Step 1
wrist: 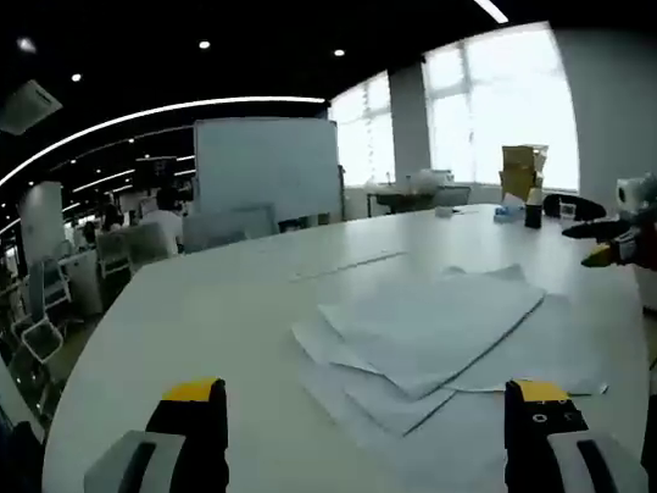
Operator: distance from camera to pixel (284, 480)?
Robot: 12.0 centimetres
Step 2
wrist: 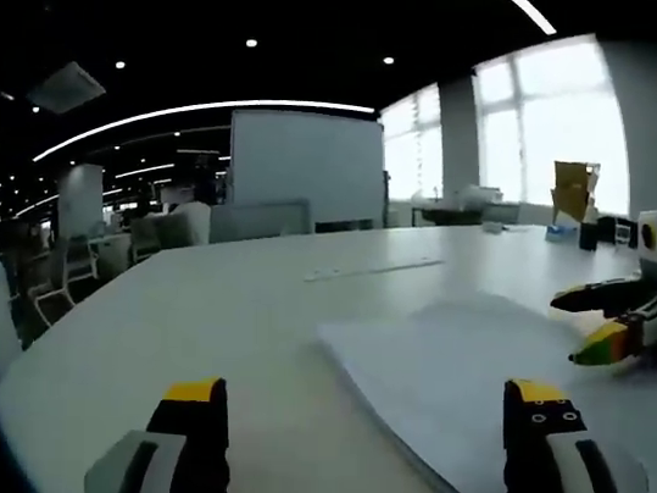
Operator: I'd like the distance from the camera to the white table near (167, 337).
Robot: 22.4 centimetres
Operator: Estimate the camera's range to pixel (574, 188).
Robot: 91.6 centimetres
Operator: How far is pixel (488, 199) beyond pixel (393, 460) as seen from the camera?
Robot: 197.0 centimetres
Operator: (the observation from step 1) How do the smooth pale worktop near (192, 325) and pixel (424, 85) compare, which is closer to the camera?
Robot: the smooth pale worktop near (192, 325)
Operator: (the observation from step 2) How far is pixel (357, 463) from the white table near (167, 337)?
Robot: 22.9 centimetres
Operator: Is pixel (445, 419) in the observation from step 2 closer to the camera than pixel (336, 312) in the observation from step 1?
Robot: yes
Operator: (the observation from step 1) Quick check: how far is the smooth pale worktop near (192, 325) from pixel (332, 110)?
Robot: 495.4 centimetres
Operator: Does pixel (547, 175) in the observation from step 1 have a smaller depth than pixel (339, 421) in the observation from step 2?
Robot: no
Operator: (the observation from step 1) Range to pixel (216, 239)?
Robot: 108.8 centimetres
